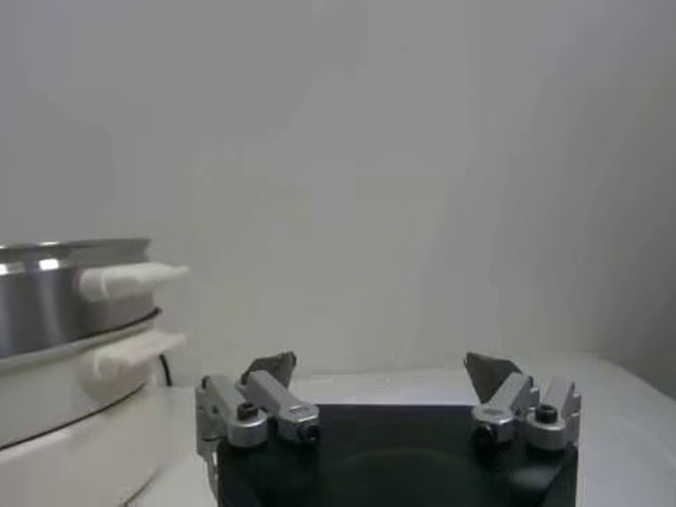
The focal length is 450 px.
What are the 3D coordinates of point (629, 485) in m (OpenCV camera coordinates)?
(0.201, 0.160, 0.298)

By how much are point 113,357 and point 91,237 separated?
18.05 inches

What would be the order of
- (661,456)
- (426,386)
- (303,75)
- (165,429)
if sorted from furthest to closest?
(303,75)
(426,386)
(165,429)
(661,456)

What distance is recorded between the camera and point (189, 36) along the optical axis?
2.275 ft

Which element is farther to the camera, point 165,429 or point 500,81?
point 500,81

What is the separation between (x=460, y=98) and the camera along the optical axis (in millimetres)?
641

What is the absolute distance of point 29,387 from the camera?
0.31m

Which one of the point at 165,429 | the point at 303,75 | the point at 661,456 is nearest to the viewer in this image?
the point at 661,456

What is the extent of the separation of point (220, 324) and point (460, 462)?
61.6 centimetres

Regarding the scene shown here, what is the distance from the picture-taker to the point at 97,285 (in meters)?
0.34

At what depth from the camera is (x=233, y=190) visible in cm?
69.2

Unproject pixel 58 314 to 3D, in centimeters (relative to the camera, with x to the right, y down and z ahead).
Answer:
(-19.7, 4.3, 32.6)

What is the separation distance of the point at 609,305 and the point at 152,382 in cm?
61.3

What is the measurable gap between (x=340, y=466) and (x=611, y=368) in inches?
22.39

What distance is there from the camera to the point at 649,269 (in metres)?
0.63

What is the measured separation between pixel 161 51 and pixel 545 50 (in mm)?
570

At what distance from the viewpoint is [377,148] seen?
0.66 m

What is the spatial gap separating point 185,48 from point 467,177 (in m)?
0.47

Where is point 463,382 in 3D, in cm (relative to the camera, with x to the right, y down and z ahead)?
(16.6, 17.0, 58.6)

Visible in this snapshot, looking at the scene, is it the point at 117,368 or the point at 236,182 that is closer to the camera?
the point at 117,368

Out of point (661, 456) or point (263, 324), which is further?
point (263, 324)

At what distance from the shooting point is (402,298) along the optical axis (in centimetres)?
67.2

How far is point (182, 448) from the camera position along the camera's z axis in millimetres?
479
